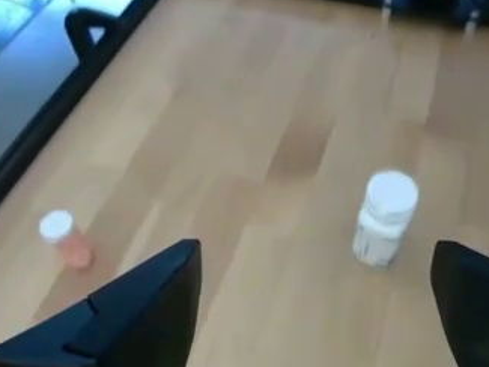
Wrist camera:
On the horizontal interval spanning the centers of the small pink bottle at (62, 233) and the white bottle at (390, 203), which end, right or left, is the small pink bottle at (62, 233) at?
[A] left
[B] right
=> [A]
Which side of the small pink bottle at (62, 233), right or left from the camera's view, is farther from the white bottle at (390, 203) for a hand to reach in?
[A] left
[B] right
=> [A]
